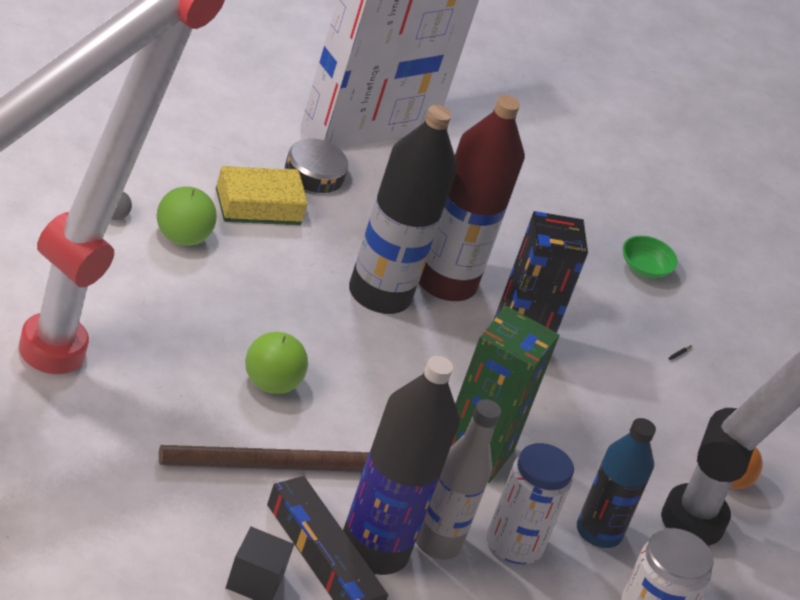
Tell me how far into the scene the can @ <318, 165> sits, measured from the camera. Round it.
Around 396cm
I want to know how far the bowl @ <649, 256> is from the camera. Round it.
Around 405cm
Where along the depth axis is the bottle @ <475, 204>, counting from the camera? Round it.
Around 376cm
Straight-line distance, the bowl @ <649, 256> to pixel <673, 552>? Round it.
Around 68cm
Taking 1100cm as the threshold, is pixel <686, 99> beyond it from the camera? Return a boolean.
False
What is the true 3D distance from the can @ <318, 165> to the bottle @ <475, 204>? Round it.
Around 30cm
